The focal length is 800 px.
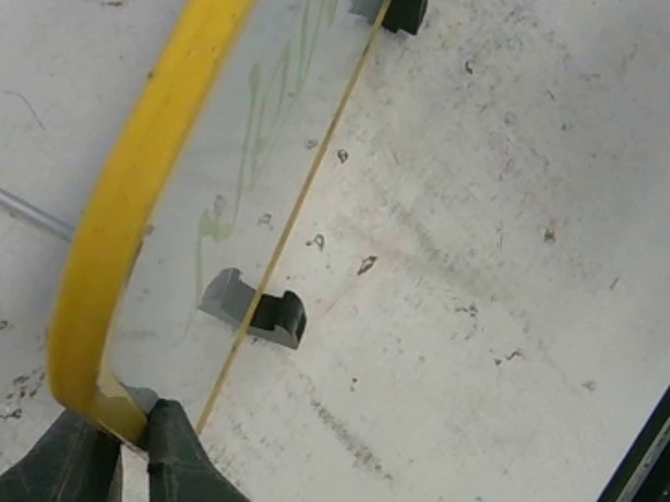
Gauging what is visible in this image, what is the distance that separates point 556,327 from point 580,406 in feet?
0.12

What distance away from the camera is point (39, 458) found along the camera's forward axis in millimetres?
103

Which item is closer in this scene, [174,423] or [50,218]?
[174,423]

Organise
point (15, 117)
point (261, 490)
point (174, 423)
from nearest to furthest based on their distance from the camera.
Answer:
point (174, 423) → point (15, 117) → point (261, 490)

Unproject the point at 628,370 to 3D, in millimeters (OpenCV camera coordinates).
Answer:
(130, 55, 396)

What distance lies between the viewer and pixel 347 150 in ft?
1.09

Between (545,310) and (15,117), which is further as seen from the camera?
(545,310)

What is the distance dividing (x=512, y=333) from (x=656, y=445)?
9.9 cm

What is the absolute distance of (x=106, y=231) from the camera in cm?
7.1

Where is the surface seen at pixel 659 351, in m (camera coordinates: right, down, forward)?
(0.147, 0.048, 0.408)

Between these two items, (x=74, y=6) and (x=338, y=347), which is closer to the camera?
(x=74, y=6)

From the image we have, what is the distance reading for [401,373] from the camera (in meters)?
0.33

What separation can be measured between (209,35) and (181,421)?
2.78 inches

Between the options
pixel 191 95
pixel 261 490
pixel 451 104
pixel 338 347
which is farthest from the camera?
pixel 451 104

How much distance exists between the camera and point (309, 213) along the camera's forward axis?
0.32 meters

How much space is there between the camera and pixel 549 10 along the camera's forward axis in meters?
0.40

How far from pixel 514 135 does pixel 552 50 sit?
4.7 centimetres

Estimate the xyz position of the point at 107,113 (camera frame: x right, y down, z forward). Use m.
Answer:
(-0.082, -0.050, 0.282)

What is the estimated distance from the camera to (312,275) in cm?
31.7

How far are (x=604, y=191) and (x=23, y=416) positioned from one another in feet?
0.92

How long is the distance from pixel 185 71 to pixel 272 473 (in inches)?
9.60

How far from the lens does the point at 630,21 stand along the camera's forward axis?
0.42m

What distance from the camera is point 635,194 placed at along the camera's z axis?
1.348 ft
